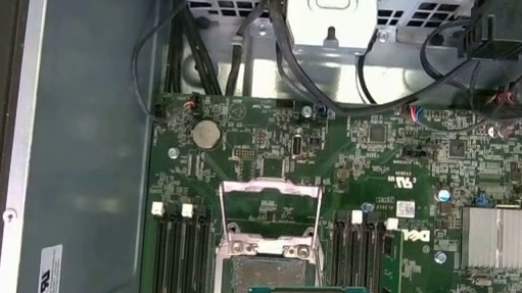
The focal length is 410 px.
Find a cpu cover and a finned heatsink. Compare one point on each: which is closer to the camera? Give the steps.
Cpu cover: at (270, 185), depth ≈ 24.4 cm
Finned heatsink: at (493, 237), depth ≈ 27.6 cm
Comparison: 24.4 < 27.6
Closer to the camera: cpu cover
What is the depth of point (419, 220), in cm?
28.8
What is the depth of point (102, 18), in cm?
20.7
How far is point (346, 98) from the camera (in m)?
0.309
